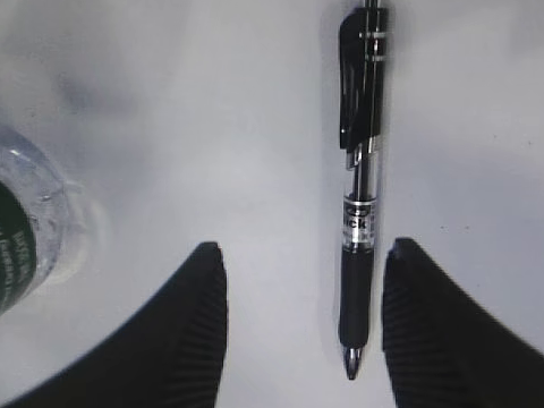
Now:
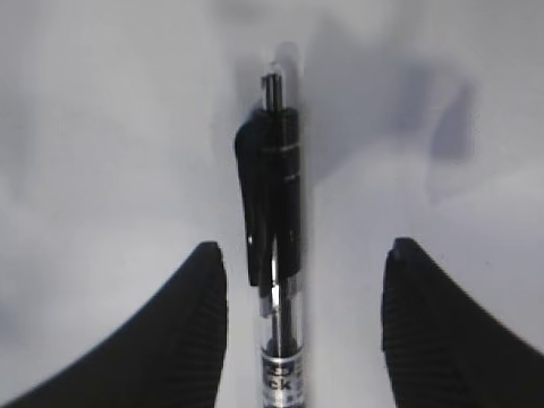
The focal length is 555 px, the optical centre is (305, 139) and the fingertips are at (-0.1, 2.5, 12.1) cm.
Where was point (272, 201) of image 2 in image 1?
[364, 75]
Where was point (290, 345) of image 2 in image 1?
[367, 193]
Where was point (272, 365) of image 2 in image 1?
[353, 207]
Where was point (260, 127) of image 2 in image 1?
[359, 17]
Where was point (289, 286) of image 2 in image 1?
[370, 145]
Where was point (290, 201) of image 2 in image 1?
[377, 76]
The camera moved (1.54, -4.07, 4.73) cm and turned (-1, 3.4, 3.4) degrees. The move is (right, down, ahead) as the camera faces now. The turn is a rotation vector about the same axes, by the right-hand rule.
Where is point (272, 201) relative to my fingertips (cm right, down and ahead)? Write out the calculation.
Match in image 1: (364, 75)
Lens distortion: small
Corrected for the turn = (364, 75) rotated by (1, -3.4, -3.4) degrees = (327, 63)
Shift in y = 63 - 201 = -138 px
Pixels from centre = 63 - 139 = -76 px
Depth = (focal length × move down - pixels from centre × move ahead) / shift = (555 × (-4.07) - (-76) × 4.73) / (-138) = (-2258.85 - (-359.48)) / (-138) = -1899.37 / (-138) = 13.8 cm
Right of the camera = (x - centre x) × depth / focal length = (272 - 305) × 13.8 / 555 = -0.8 cm
Down from the camera = (y - centre y) × depth / focal length = (201 - 139) × 13.8 / 555 = 1.5 cm
From the fingertips = (right, down, depth) - fingertips = (-0.8, 1.5, 13.8) - (-0.1, 2.5, 12.1) = (-0.7, -1.0, 1.7) cm
Would closing now pinch that exact spot? no
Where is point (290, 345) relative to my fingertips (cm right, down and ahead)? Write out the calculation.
Match in image 1: (367, 193)
Lens distortion: small
Corrected for the turn = (367, 193) rotated by (1, -3.4, -3.4) degrees = (337, 180)
Shift in y = 180 - 345 = -165 px
Pixels from centre = 180 - 139 = 41 px
Depth = (focal length × move down - pixels from centre × move ahead) / shift = (555 × (-4.07) - 41 × 4.73) / (-165) = (-2258.85 - 193.93) / (-165) = -2452.78 / (-165) = 14.9 cm
Right of the camera = (x - centre x) × depth / focal length = (290 - 305) × 14.9 / 555 = -0.4 cm
Down from the camera = (y - centre y) × depth / focal length = (345 - 139) × 14.9 / 555 = 5.5 cm
From the fingertips = (right, down, depth) - fingertips = (-0.4, 5.5, 14.9) - (-0.1, 2.5, 12.1) = (-0.3, 3.0, 2.8) cm
Would closing now pinch that exact spot? no
